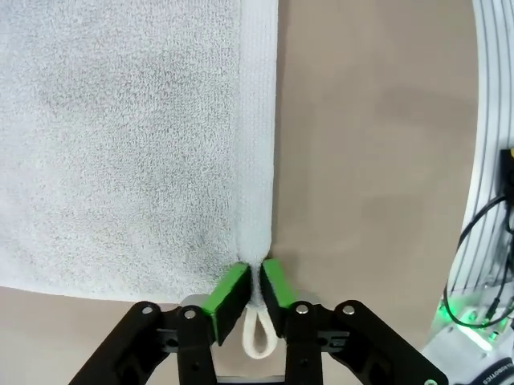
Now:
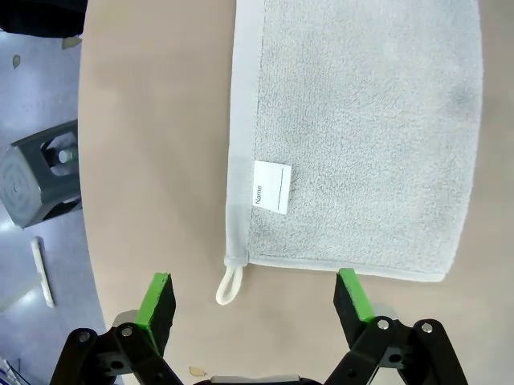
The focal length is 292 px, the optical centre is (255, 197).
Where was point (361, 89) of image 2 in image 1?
out of view
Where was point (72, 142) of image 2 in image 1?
out of view
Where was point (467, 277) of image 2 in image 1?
[66, 308]
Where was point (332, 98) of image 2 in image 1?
out of view
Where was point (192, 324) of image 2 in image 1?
out of view
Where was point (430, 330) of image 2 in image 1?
on the gripper
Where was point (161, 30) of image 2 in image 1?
out of view
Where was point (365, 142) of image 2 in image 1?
out of view
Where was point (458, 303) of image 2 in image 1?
[80, 340]
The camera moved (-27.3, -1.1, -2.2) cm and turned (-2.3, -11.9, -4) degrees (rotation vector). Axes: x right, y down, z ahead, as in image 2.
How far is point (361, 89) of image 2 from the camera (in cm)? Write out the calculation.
In image 1: out of view, so can't triangulate
Estimated depth ~ 17.0 cm
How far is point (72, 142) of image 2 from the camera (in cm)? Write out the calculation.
In image 1: out of view, so can't triangulate
Estimated depth ~ 104.4 cm
